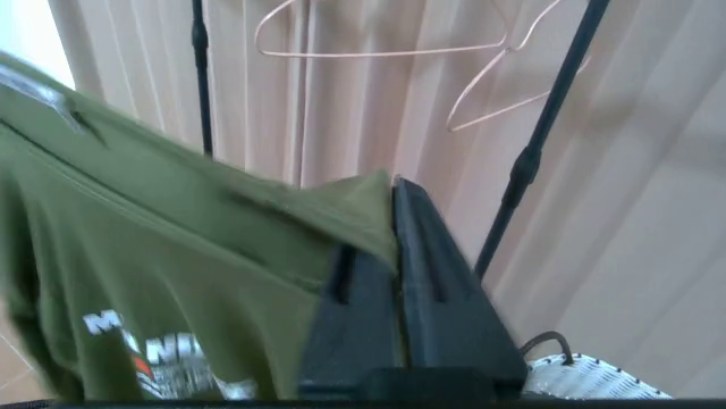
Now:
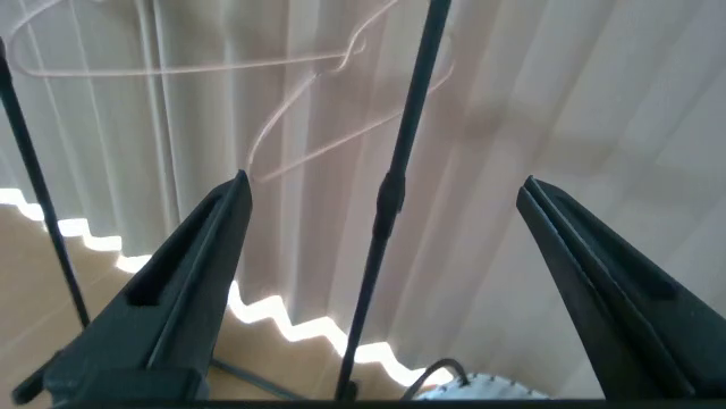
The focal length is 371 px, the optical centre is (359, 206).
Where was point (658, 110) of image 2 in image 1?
out of view
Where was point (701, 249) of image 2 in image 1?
out of view
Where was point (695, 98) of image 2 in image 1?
out of view
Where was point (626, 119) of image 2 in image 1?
out of view
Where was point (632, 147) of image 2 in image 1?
out of view
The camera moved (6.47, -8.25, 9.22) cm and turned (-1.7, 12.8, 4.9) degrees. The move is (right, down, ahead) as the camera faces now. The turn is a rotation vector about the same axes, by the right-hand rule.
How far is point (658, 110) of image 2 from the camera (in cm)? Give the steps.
In image 1: out of view, so can't triangulate
Depth by eye ≈ 65.8 cm
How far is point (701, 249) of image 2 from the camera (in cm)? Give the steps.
In image 1: out of view, so can't triangulate
Depth by eye ≈ 78.1 cm
